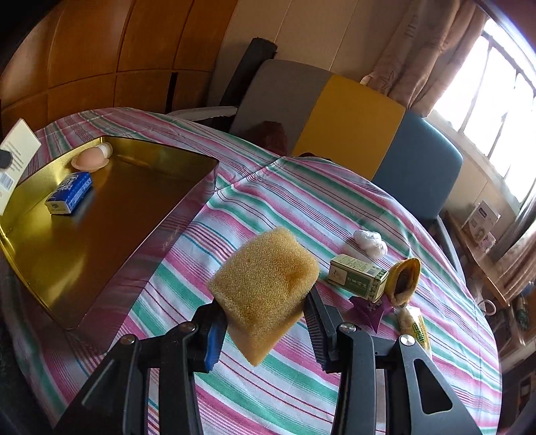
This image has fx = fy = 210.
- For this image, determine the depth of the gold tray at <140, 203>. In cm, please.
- 24.6 centimetres
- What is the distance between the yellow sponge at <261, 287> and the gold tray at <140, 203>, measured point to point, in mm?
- 240 millimetres
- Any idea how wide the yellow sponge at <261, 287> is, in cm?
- 5.7 centimetres
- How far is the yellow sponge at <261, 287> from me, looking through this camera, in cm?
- 9.4 centimetres
